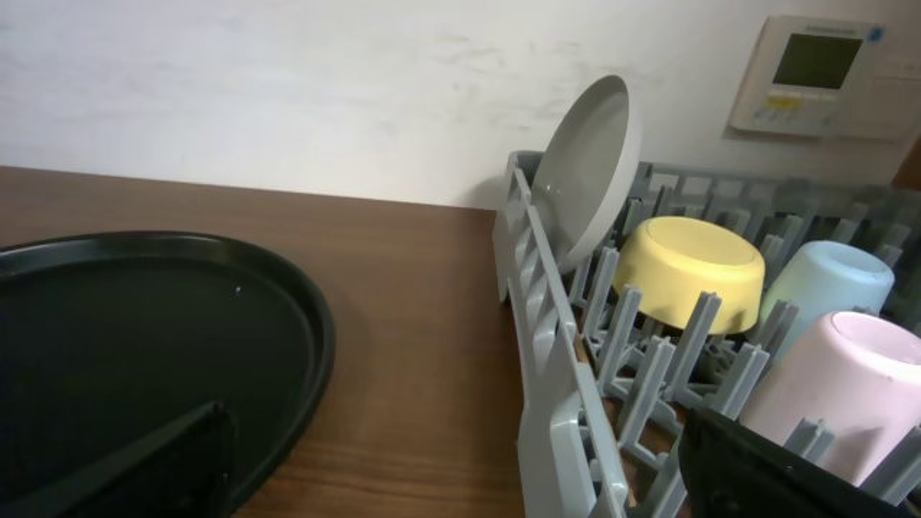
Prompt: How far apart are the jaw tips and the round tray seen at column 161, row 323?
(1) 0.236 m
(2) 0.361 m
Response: (2) 0.361 m

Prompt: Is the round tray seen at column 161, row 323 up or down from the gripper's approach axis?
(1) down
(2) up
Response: (1) down

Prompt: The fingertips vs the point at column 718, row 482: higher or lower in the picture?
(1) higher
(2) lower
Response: (1) higher

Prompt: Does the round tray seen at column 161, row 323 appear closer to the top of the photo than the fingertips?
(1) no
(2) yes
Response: (2) yes

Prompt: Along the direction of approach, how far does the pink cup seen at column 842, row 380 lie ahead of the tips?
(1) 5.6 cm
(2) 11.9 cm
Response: (2) 11.9 cm

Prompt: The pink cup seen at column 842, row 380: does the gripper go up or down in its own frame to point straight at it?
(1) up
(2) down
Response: (2) down

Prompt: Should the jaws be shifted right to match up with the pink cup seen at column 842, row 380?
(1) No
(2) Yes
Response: (2) Yes

